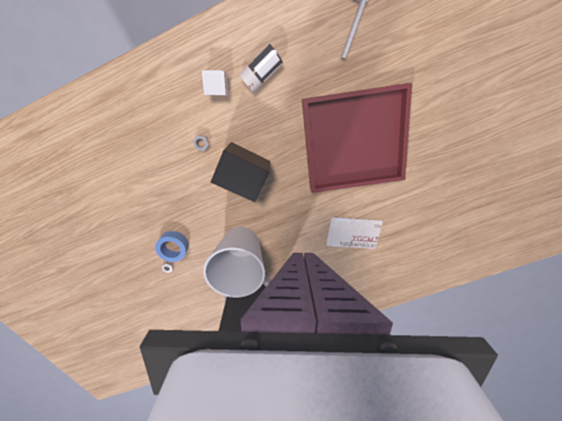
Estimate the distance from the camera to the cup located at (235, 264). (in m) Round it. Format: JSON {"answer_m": 0.41}
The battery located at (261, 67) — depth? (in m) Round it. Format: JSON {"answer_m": 0.29}
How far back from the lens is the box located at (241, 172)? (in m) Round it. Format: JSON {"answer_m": 0.31}
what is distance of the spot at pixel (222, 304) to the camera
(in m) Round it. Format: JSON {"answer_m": 0.47}
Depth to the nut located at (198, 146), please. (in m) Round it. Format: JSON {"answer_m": 0.35}
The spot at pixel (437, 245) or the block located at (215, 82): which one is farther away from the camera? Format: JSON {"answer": "spot at pixel (437, 245)"}
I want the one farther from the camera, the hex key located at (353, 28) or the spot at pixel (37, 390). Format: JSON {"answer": "spot at pixel (37, 390)"}
